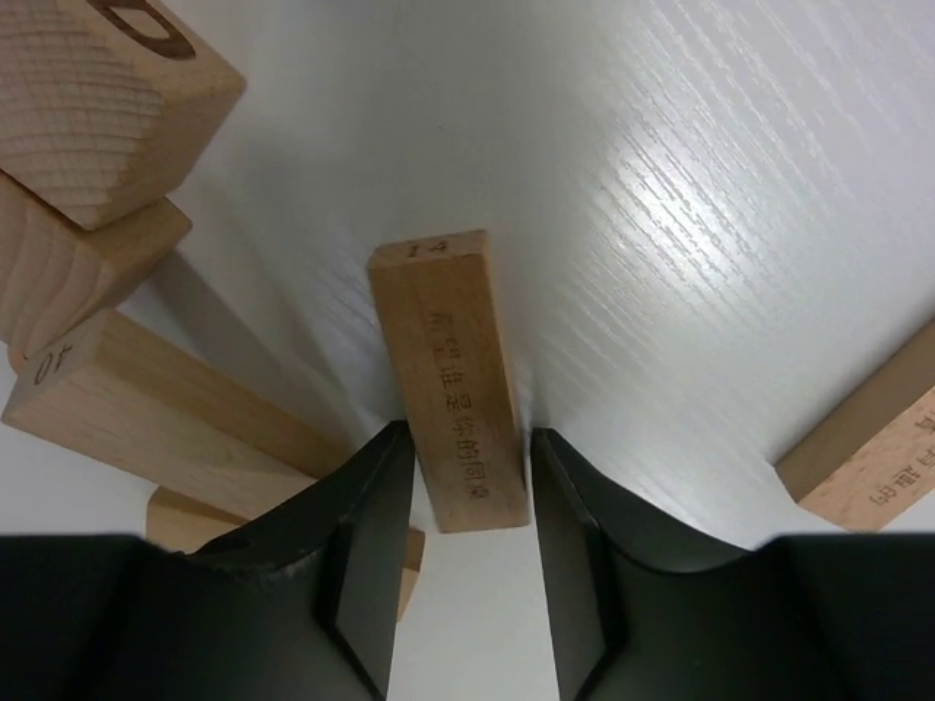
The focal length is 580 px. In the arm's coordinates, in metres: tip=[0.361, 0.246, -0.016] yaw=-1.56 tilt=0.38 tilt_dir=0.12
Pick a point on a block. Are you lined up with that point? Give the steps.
Block: at (433, 295)
Spot straight below the gripper: (467, 441)
Offset right in the picture ≈ -0.006 m
Offset up in the picture ≈ 0.046 m
Picture right, in the arm's axes = (cos(yaw), sin(yaw)) = (cos(-1.56), sin(-1.56)) = (0.011, -1.000)
Picture up, in the arm's axes = (-sin(yaw), cos(yaw)) = (1.000, 0.011)
Move = offset right × picture right + offset up × picture up = -0.006 × (0.011, -1.000) + 0.046 × (1.000, 0.011) = (0.046, 0.007) m
New position = tip + move = (0.361, 0.246) + (0.046, 0.007) = (0.407, 0.253) m
Length of the move = √(0.046² + 0.007²) = 0.047 m
Lined up (within 0.02 m)? 0.047 ≥ 0.02, so no
